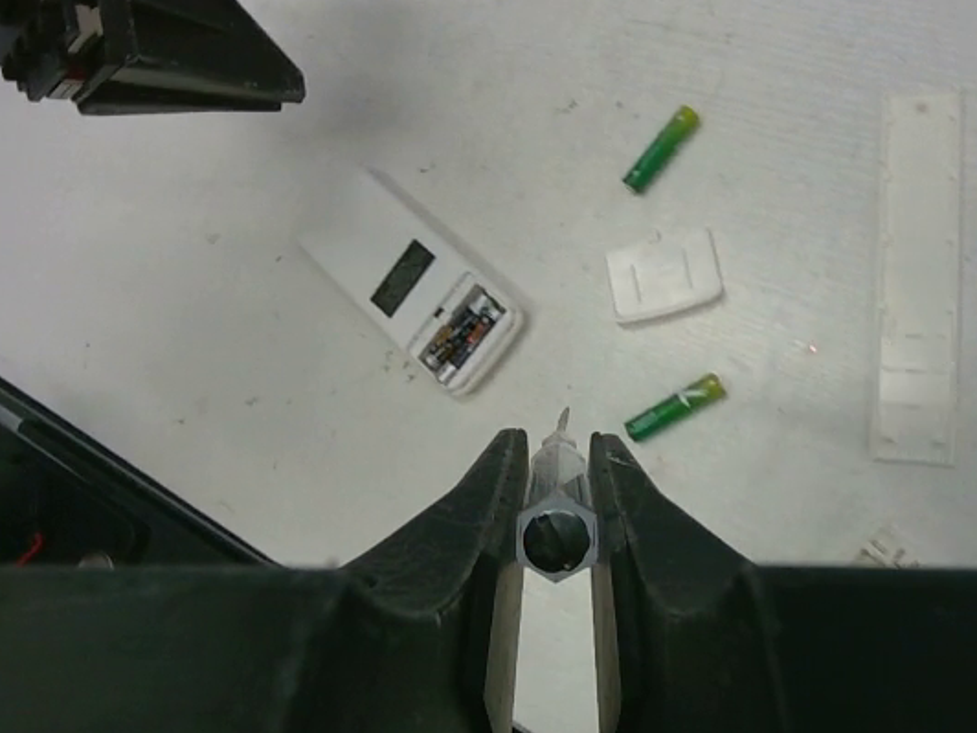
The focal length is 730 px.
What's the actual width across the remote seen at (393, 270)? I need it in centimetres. About 5.2 cm.
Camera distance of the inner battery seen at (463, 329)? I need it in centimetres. I'd say 33.7 cm.
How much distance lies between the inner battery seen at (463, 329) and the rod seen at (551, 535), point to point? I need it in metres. I get 0.238 m.
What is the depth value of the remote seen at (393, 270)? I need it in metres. 0.354 m.
